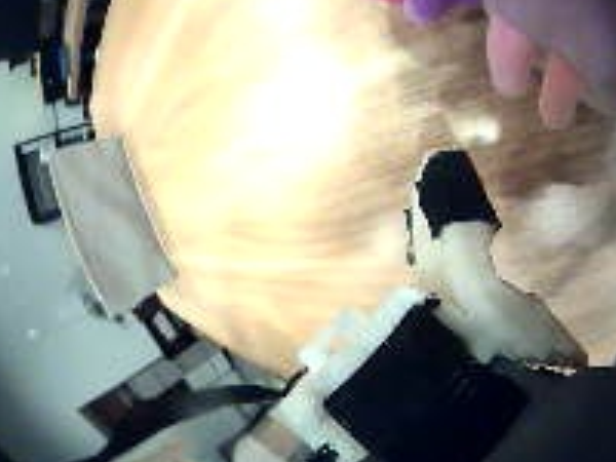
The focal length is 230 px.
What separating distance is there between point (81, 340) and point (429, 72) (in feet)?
10.40

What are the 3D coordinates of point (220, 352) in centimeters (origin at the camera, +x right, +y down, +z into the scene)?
(-122.9, 183.1, 310.0)

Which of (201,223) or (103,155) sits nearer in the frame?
(201,223)

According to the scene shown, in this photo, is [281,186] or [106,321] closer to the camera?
[281,186]

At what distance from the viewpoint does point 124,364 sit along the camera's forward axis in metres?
1.97

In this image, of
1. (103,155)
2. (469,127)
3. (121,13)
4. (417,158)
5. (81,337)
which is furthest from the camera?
(81,337)

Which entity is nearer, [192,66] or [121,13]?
[192,66]

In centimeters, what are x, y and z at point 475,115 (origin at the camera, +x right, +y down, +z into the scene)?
(7.7, -4.8, 8.4)

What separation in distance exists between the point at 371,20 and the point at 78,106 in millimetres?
3555

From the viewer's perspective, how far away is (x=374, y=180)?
12.6cm

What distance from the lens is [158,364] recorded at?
7.452 feet

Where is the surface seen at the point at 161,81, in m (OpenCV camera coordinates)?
(-0.167, -0.171, 0.201)

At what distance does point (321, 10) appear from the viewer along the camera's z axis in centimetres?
9.2

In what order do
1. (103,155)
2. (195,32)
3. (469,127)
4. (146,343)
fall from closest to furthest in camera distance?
(469,127)
(195,32)
(103,155)
(146,343)

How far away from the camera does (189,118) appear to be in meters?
0.20

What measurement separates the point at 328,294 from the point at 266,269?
6.9 cm

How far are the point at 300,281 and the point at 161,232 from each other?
33.6cm

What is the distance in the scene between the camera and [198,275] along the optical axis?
35.9cm

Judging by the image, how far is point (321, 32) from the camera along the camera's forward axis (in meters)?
0.10

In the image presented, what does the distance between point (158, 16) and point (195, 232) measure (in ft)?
0.92

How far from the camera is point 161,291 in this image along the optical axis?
651 millimetres

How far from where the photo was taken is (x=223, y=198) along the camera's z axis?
220mm

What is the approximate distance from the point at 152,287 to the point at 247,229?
0.32m
